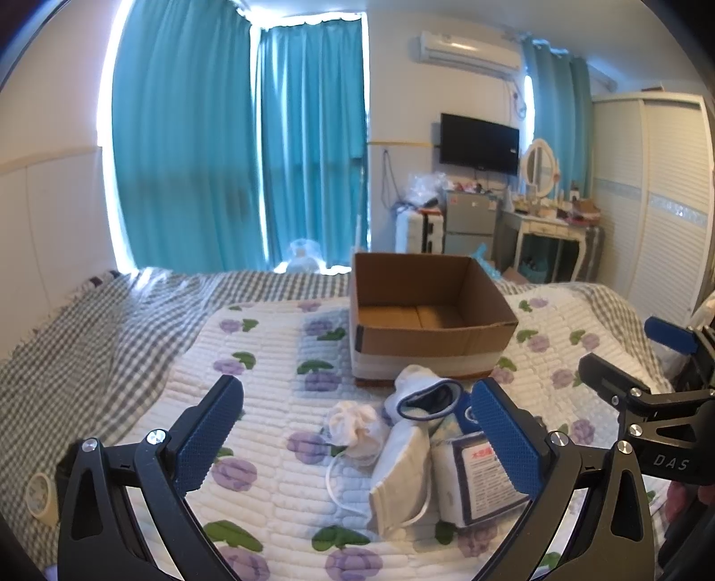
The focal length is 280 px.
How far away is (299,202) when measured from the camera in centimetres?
217.5

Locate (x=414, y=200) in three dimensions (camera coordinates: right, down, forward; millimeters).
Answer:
(416, -703, 1815)

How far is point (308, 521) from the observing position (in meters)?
0.190

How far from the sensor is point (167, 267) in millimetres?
1067

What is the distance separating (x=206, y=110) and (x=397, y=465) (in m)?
1.802

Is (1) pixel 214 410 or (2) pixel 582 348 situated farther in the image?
(2) pixel 582 348

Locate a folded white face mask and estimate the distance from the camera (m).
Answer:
[402,478], 0.178 m

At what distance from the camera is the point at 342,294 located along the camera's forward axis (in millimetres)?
555

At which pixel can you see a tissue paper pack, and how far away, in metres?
(478, 483), 0.172 metres

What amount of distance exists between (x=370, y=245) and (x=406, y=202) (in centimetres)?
51.6

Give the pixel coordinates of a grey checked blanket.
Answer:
(90,326)

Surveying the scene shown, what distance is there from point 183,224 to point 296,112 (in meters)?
1.390

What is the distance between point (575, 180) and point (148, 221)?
3146 millimetres

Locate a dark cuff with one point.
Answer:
(425, 396)

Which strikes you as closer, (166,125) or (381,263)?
(381,263)

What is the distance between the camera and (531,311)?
0.478m

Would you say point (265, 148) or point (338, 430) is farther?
point (265, 148)

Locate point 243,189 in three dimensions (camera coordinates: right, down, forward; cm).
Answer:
(-81.9, -82.1, 179.0)

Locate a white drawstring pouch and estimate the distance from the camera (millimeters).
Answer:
(355,425), 250 millimeters

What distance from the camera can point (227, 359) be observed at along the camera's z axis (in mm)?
381

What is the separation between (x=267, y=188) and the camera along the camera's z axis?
206.6cm

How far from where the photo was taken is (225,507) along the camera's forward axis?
0.599 feet
